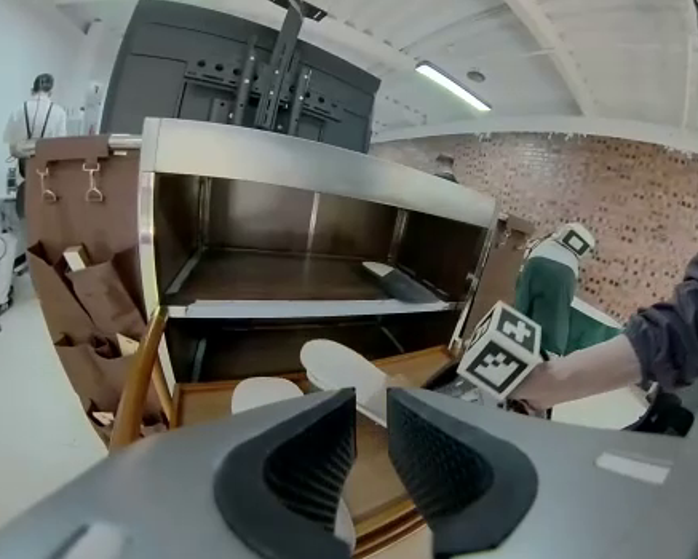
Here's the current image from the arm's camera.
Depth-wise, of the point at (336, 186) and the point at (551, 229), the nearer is the point at (336, 186).
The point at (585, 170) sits 1928 mm from the camera.
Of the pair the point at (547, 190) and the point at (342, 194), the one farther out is the point at (547, 190).
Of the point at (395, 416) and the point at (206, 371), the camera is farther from the point at (206, 371).
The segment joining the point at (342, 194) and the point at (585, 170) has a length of 3390 mm.
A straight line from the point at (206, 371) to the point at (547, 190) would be 3702 mm long.
